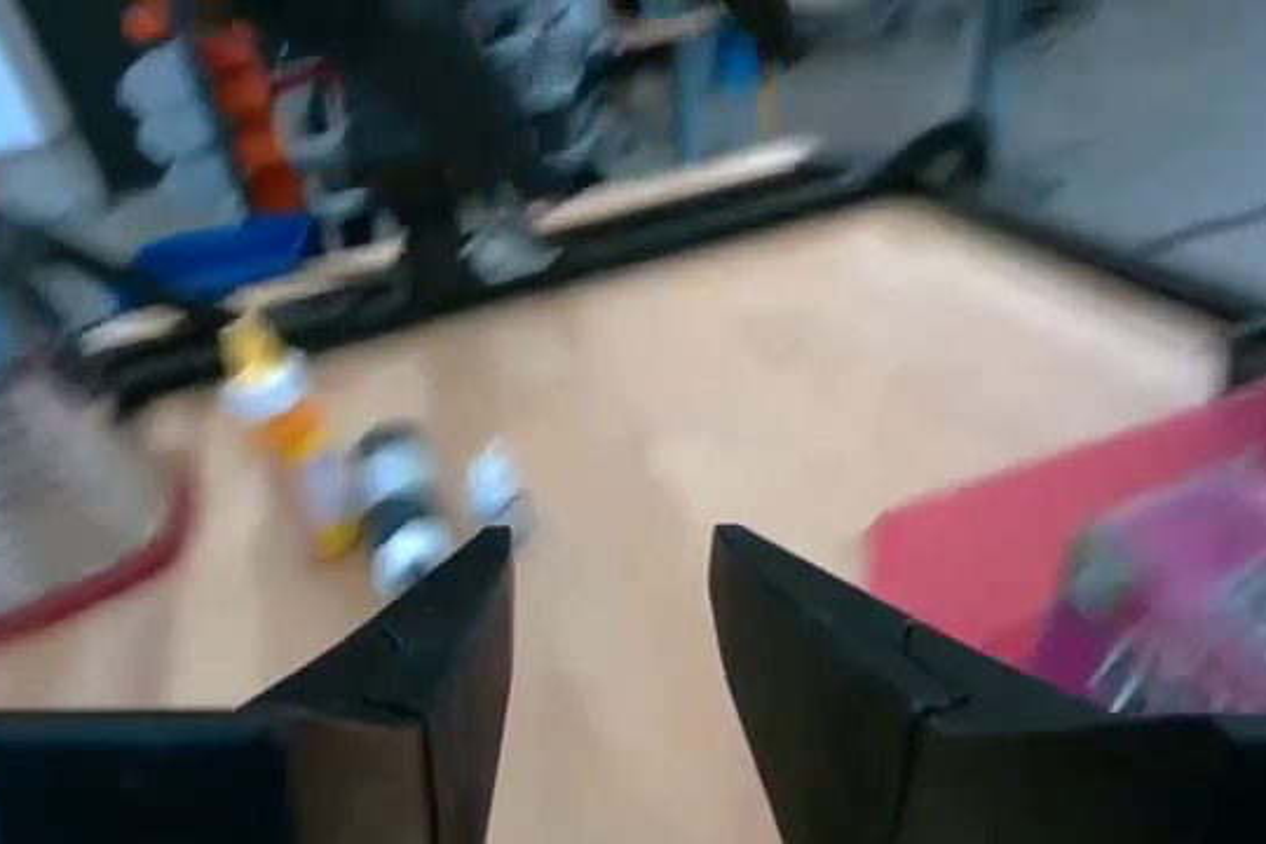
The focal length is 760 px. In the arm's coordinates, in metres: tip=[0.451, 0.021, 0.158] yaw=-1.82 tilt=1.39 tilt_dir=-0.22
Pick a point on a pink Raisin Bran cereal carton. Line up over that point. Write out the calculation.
Pink Raisin Bran cereal carton: at (1159, 643)
Spot straight below the gripper: below the picture
Error right in the picture ≈ 0.096 m
Error up in the picture ≈ 0.013 m
Picture right, in the arm's axes = (cos(yaw), sin(yaw)) = (cos(-1.82), sin(-1.82)) = (-0.247, -0.969)
Picture up, in the arm's axes = (-sin(yaw), cos(yaw)) = (0.969, -0.247)
Move = error right × picture right + error up × picture up = 0.096 × (-0.247, -0.969) + 0.013 × (0.969, -0.247) = (-0.011, -0.096) m
Goal = tip + move = (0.451, 0.021) + (-0.011, -0.096) = (0.440, -0.075) m
Distance to move = √((-0.011)² + (-0.096)²) = 0.097 m
Lined up to begin with (within 0.02 m)? 0.097 ≥ 0.02, so no
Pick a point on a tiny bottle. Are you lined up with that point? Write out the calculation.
Tiny bottle: at (268, 397)
Spot straight below the gripper: below the picture
Error right in the picture ≈ -0.134 m
Error up in the picture ≈ 0.189 m
Picture right, in the arm's axes = (cos(yaw), sin(yaw)) = (cos(-1.82), sin(-1.82)) = (-0.247, -0.969)
Picture up, in the arm's axes = (-sin(yaw), cos(yaw)) = (0.969, -0.247)
Move = error right × picture right + error up × picture up = -0.134 × (-0.247, -0.969) + 0.189 × (0.969, -0.247) = (0.216, 0.083) m
Goal = tip + move = (0.451, 0.021) + (0.216, 0.083) = (0.667, 0.104) m
Distance to move = √(0.216² + 0.083²) = 0.231 m
Lined up (within 0.02 m)? 0.231 ≥ 0.02, so no
